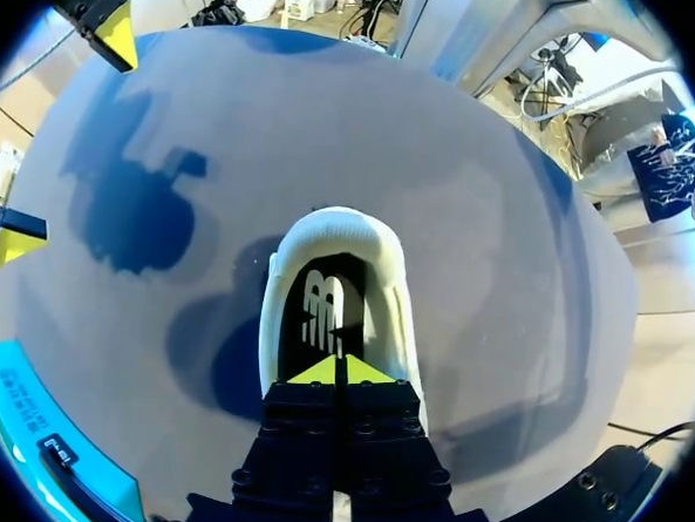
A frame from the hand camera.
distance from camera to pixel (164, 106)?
approximately 190 mm
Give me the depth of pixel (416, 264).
approximately 209 mm
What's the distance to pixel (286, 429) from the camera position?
approximately 60 mm
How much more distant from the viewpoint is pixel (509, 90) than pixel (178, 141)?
approximately 1190 mm
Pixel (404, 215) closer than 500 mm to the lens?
yes
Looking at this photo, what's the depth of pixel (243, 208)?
approximately 192 mm
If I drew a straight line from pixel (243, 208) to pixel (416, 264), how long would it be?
approximately 156 mm
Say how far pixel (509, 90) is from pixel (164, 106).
approximately 2343 mm
